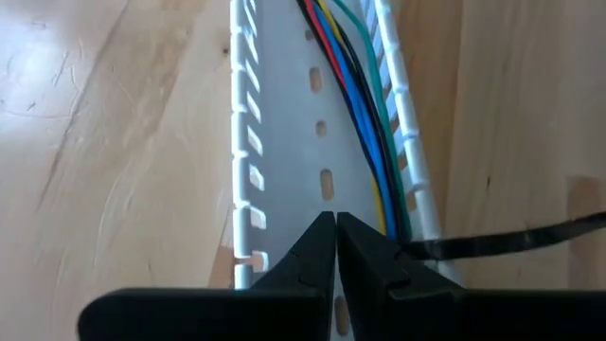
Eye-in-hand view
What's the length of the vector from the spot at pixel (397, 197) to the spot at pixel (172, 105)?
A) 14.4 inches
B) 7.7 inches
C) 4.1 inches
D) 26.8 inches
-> C)
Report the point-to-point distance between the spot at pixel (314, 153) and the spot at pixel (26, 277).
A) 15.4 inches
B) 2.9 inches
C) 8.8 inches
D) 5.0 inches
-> D)
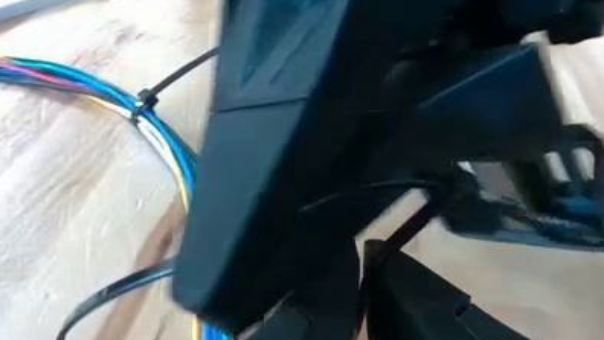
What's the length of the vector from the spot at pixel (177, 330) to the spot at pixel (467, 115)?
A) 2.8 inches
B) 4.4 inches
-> B)
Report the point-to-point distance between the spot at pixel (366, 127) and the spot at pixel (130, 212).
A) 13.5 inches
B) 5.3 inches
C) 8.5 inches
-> B)
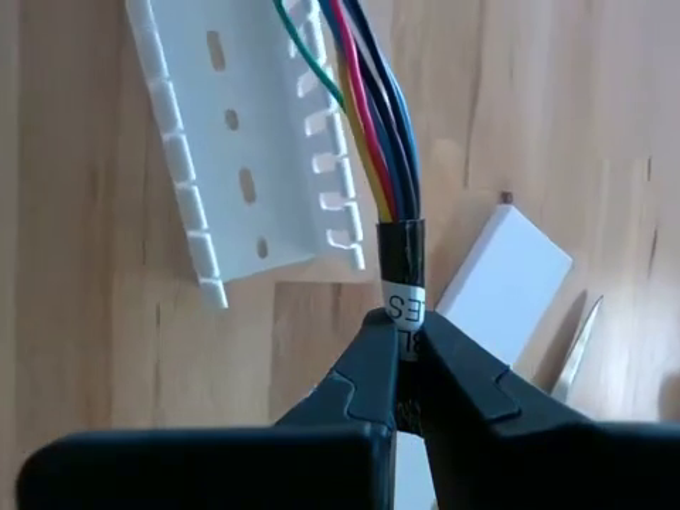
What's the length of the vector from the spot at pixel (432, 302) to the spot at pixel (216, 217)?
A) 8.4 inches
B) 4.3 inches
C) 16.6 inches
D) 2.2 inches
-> B)
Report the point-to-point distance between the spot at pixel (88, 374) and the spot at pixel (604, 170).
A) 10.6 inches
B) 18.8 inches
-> A)
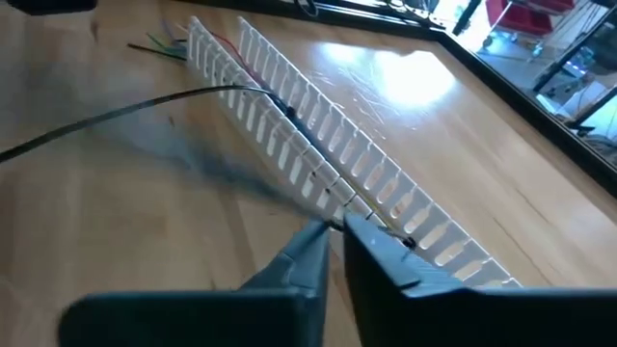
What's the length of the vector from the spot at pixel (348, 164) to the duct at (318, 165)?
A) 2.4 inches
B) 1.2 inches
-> A)
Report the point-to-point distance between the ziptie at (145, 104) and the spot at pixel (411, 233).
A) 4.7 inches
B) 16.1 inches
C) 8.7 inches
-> C)
